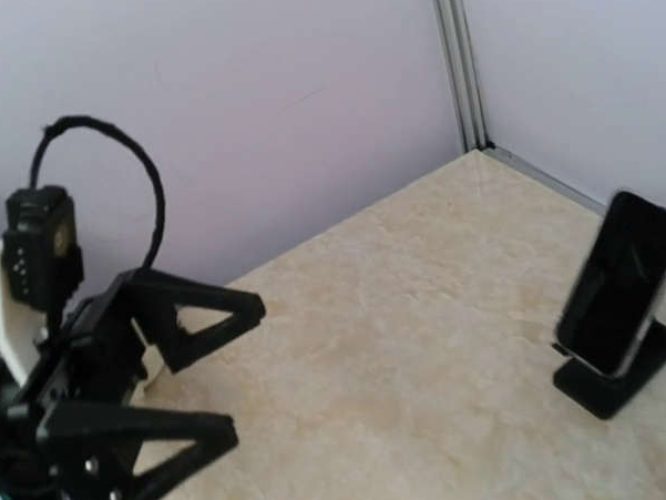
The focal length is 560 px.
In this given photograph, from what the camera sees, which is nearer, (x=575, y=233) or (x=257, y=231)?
(x=575, y=233)

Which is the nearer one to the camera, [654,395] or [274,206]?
[654,395]

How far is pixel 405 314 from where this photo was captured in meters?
0.64

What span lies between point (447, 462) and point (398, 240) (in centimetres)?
33.5

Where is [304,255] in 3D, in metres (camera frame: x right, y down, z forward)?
(-0.040, 0.008, 0.781)

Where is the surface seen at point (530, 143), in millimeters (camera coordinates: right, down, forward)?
(289, -156, 798)

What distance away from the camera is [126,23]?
2.003 feet

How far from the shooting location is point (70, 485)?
0.21m

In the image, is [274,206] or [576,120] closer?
[576,120]

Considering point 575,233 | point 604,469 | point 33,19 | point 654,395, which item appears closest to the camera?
point 604,469

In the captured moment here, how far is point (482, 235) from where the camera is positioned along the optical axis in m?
0.71

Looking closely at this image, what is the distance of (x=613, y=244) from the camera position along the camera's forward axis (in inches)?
17.31

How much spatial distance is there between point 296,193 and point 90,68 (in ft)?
1.11

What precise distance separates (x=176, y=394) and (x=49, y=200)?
1.515ft

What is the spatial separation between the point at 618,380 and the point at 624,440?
0.06 m

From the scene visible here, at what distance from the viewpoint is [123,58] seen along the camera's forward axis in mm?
628

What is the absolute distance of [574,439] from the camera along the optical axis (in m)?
0.46

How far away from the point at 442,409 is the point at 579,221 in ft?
1.03

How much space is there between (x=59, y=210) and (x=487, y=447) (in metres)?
0.41

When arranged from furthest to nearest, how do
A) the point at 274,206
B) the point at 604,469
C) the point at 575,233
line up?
the point at 274,206, the point at 575,233, the point at 604,469

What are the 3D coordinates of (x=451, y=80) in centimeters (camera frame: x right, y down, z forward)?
(18.3, -26.1, 84.4)

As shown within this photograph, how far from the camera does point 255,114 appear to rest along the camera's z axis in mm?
737

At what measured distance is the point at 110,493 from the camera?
8.92 inches
